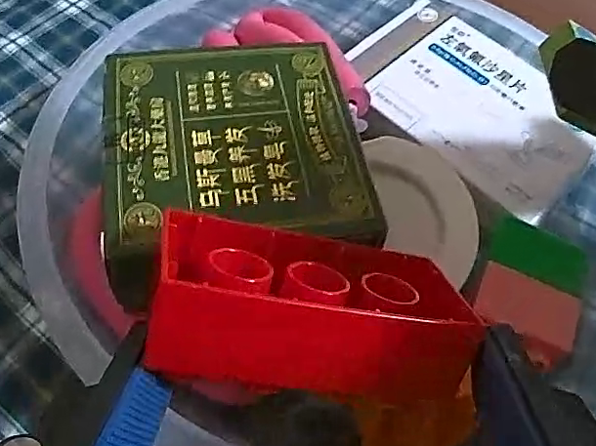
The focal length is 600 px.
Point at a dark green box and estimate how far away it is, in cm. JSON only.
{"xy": [238, 133], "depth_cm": 14.9}
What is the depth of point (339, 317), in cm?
10.2
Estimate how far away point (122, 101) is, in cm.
14.8
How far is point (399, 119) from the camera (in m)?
0.220
